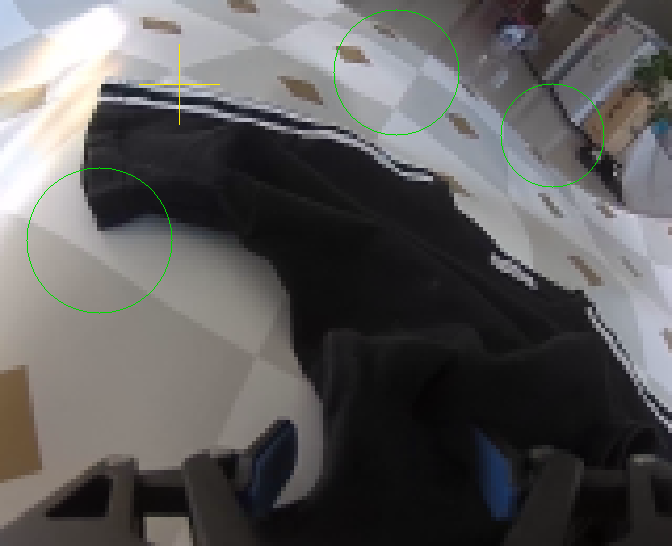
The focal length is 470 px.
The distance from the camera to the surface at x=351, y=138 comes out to 33.8 centimetres.
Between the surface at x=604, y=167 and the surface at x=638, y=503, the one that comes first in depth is the surface at x=638, y=503.
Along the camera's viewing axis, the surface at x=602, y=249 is 60.6 centimetres out.
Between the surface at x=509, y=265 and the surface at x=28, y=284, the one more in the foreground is the surface at x=28, y=284.
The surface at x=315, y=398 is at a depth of 21.1 centimetres.
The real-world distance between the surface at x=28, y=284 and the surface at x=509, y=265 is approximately 31.9 centimetres.
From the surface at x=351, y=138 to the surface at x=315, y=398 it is 20.4 centimetres.
